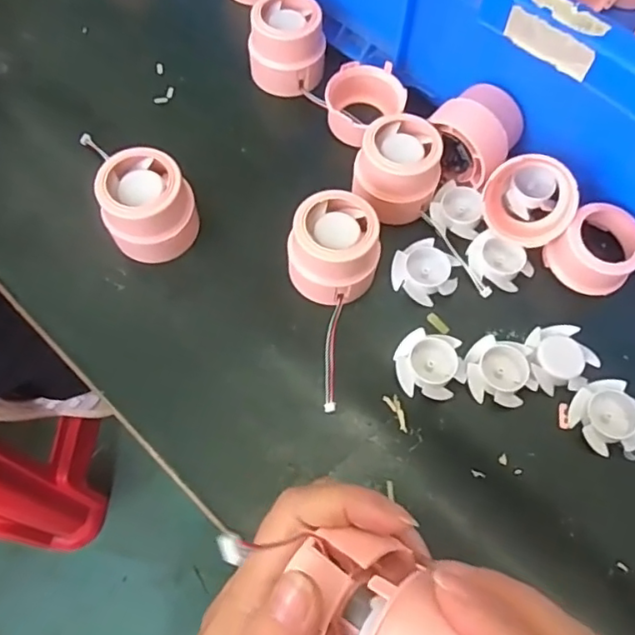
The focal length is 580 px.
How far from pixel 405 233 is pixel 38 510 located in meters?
0.762

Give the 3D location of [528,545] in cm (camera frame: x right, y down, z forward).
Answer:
(10.9, 11.8, 30.2)

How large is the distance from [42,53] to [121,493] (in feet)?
2.577

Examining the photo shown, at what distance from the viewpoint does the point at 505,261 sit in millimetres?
370

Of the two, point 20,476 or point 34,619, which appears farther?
point 34,619

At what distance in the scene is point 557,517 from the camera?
1.015 ft

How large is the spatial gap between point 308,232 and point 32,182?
0.195 meters

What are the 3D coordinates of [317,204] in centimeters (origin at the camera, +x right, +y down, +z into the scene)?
(0.0, -6.5, 33.4)

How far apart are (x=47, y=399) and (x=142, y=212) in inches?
23.50

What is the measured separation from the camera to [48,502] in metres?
0.872

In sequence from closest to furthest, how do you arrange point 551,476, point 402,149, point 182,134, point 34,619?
point 551,476
point 402,149
point 182,134
point 34,619

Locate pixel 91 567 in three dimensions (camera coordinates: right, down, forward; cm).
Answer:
(-38.7, 42.6, 99.6)

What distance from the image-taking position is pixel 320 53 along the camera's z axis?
414 mm

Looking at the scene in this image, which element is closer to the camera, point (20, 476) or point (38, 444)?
point (20, 476)

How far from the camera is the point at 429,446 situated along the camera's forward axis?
12.66 inches

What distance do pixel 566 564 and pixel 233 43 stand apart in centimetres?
41.6

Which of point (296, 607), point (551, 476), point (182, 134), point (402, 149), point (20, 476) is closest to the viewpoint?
point (296, 607)

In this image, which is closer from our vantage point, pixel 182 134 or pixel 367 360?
pixel 367 360

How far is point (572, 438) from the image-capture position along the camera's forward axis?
1.076 feet

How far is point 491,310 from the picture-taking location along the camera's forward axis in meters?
0.362

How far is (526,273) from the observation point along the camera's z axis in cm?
36.0

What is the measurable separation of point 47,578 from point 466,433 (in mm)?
919

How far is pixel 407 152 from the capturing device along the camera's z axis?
359 mm
